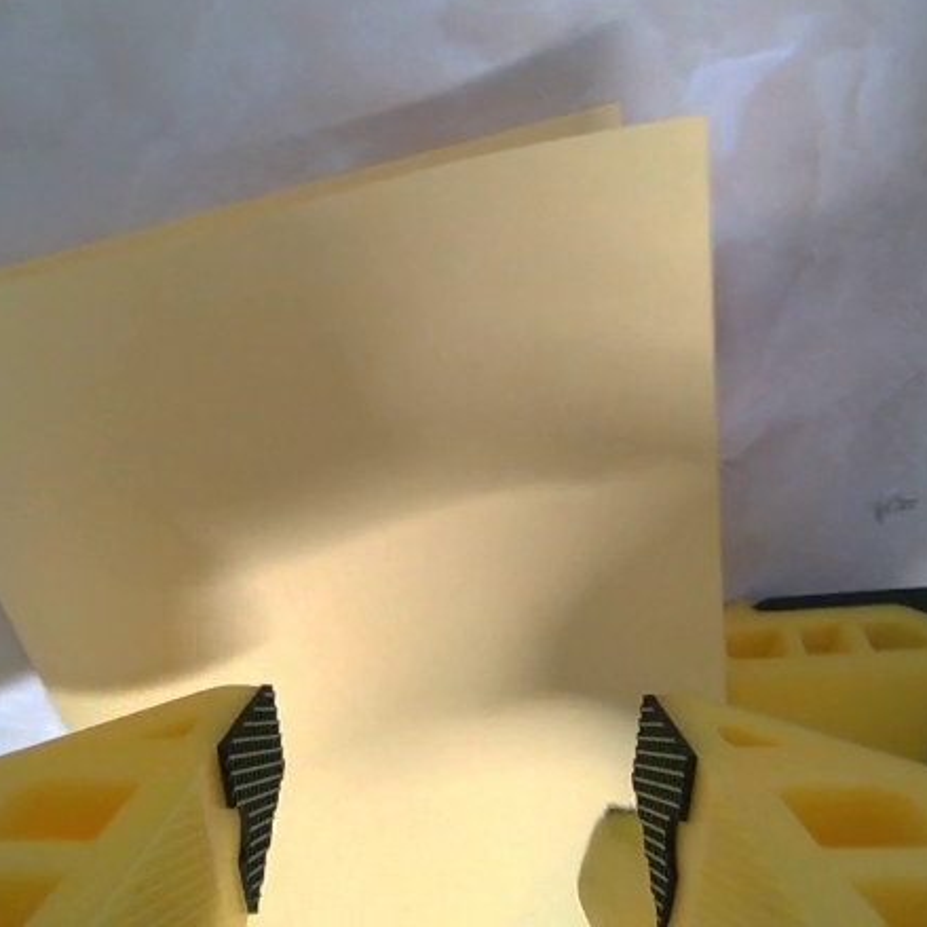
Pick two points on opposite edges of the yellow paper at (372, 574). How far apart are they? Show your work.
True span ≈ 9.7 cm
Endpoints: (29, 653), (717, 496)
Apparent span = √((717 - 29)² + (653 - 496)²) = 706 px
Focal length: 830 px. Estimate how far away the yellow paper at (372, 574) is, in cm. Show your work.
Depth = focal length × true span / apparent span = 830 × 9.7 / 706 = 11.4 cm
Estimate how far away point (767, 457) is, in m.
0.154
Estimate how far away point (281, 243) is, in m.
0.096
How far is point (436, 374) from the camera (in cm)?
10.7
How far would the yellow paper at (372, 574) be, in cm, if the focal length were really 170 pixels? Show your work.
Depth = focal length × true span / apparent span = 170 × 9.7 / 706 = 2.3 cm
